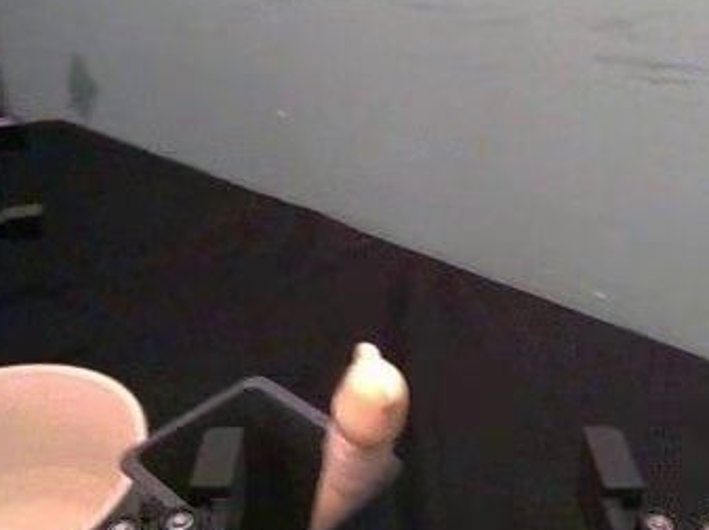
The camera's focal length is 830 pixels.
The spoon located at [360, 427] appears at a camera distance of 20.4 cm.
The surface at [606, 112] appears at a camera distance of 45.5 cm.
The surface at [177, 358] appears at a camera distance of 50.6 cm.
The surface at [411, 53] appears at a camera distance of 54.0 cm.
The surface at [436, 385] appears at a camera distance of 46.7 cm.
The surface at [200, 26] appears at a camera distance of 69.5 cm.
